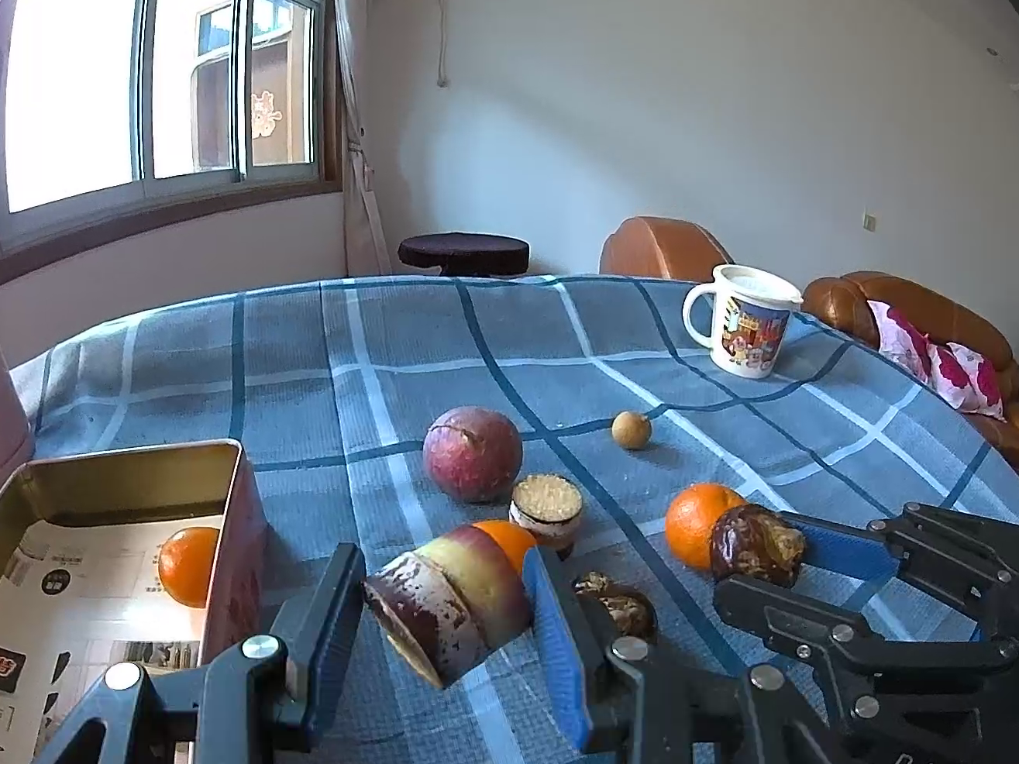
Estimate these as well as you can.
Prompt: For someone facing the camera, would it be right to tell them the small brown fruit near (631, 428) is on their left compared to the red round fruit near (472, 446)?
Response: yes

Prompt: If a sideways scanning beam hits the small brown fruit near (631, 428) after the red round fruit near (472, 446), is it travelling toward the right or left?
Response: right

